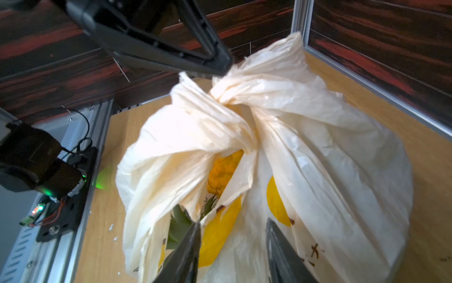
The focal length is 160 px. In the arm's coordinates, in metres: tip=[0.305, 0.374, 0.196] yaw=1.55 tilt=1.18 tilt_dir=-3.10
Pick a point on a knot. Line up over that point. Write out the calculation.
Knot: at (232, 98)
Where the gripper would land: (246, 265)
Offset right in the image: about 0.007 m, ignoring height (the point only appears left of the landing spot because of the viewpoint)
Offset up in the image: about 0.060 m
Image right, in the arm's axes = (cos(yaw), sin(yaw)) = (cos(1.55), sin(1.55)) = (0.021, 1.000)
Image up, in the arm's axes = (-sin(yaw), cos(yaw)) = (-1.000, 0.021)
Move = offset right * image right + offset up * image up = 0.007 * (0.021, 1.000) + 0.060 * (-1.000, 0.021) = (-0.060, 0.008) m
New position = tip + move = (0.305, 0.374) + (-0.060, 0.008) = (0.245, 0.382) m
Distance to move = sqrt((-0.060)^2 + 0.008^2) = 0.061 m
Lined up before moving (within 0.02 m)? 0.061 >= 0.02, so no
